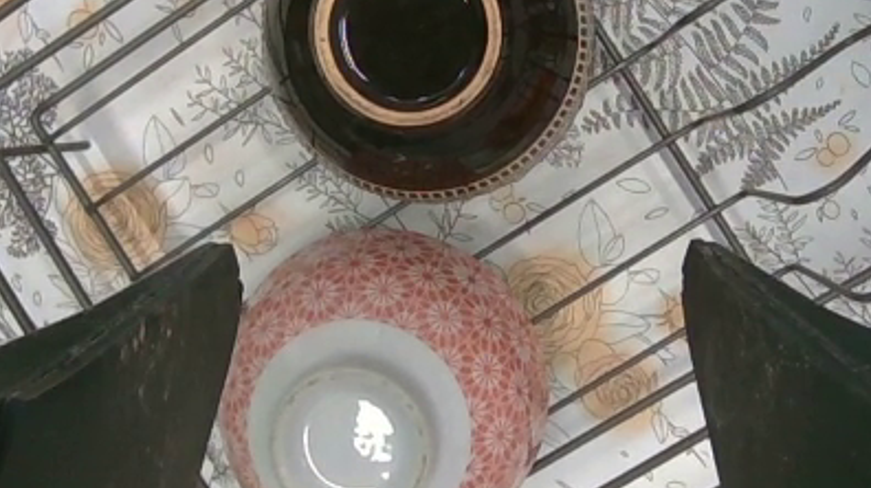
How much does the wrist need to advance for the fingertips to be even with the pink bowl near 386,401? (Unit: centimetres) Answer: Around 2.5 cm to go.
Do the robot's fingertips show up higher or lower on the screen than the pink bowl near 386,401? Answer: In the photo, the robot's fingertips appear higher than the pink bowl near 386,401.
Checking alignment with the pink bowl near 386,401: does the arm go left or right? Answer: My answer: left.
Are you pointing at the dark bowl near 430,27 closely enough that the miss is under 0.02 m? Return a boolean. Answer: false
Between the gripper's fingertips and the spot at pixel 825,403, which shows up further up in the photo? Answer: In the photo, the gripper's fingertips appear further up.
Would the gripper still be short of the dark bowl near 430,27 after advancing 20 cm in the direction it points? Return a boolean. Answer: false
